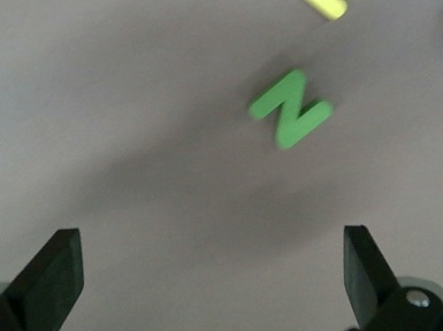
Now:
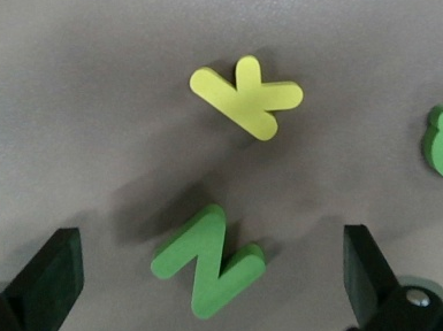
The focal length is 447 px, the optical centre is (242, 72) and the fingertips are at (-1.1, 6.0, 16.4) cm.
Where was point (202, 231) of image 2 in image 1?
[287, 85]
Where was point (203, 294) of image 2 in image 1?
[285, 130]
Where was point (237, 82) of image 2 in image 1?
out of view
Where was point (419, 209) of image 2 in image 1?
out of view
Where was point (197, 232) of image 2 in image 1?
[283, 86]
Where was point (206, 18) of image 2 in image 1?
out of view
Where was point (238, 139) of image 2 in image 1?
[314, 20]
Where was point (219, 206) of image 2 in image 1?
[299, 68]
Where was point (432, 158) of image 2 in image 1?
out of view
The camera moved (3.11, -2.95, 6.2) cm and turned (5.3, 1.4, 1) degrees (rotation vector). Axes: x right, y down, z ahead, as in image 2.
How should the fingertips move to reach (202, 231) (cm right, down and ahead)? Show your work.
Match in image 1: (287, 85)
Lens distortion: small
Without the rotation = (287, 85) rotated by (-5.3, -1.4, -1) degrees = (277, 126)
Disparity in y = 126 − 231 = -105 px
Pixels from centre = 126 − 72 = 54 px
Depth = (focal length × move down − pixels from centre × move ahead) / disparity = (447 × (-2.95) − 54 × 6.2) / (-105) = (-1318.65 − 334.8) / (-105) = -1653.45 / (-105) = 15.7 cm
Right of the camera = (x − centre x) × depth / focal length = (202 − 242) × 15.7 / 447 = -1.4 cm
Down from the camera = (y − centre y) × depth / focal length = (231 − 72) × 15.7 / 447 = 5.6 cm
Offset = (right, down, depth) − fingertips = (-1.4, 5.6, 15.7) − (-1.1, 6.0, 16.4) = (-0.3, -0.4, -0.7) cm
If I closed now, would that point be between the fingertips? yes
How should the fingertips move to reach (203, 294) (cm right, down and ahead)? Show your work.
Match in image 1: (285, 130)
Lens distortion: small
Without the rotation = (285, 130) rotated by (-5.3, -1.4, -1) degrees = (276, 172)
Disparity in y = 172 − 294 = -122 px
Pixels from centre = 172 − 72 = 100 px
Depth = (focal length × move down − pixels from centre × move ahead) / disparity = (447 × (-2.95) − 100 × 6.2) / (-122) = (-1318.65 − 620) / (-122) = -1938.65 / (-122) = 15.9 cm
Right of the camera = (x − centre x) × depth / focal length = (203 − 242) × 15.9 / 447 = -1.4 cm
Down from the camera = (y − centre y) × depth / focal length = (294 − 72) × 15.9 / 447 = 7.9 cm
Offset = (right, down, depth) − fingertips = (-1.4, 7.9, 15.9) − (-1.1, 6.0, 16.4) = (-0.3, 1.9, -0.5) cm
If I closed now, would that point be between the fingertips? no
